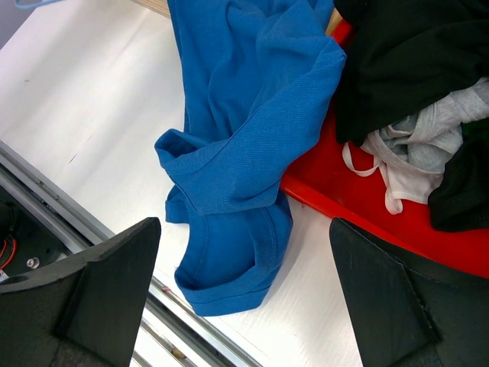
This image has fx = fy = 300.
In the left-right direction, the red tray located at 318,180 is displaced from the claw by 0.078 meters right.
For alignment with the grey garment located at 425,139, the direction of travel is right.
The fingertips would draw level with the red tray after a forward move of 0.131 meters.
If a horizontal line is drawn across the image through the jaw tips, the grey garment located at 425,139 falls above it.
